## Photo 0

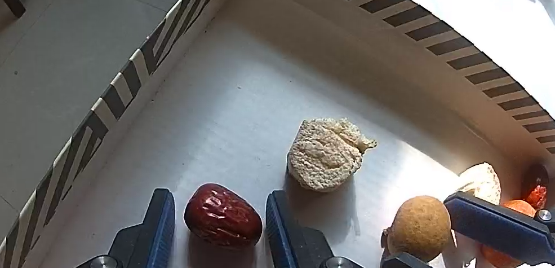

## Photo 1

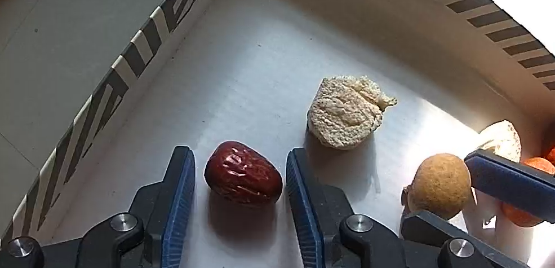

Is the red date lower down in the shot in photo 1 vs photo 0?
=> No.
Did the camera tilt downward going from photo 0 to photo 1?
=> Yes.
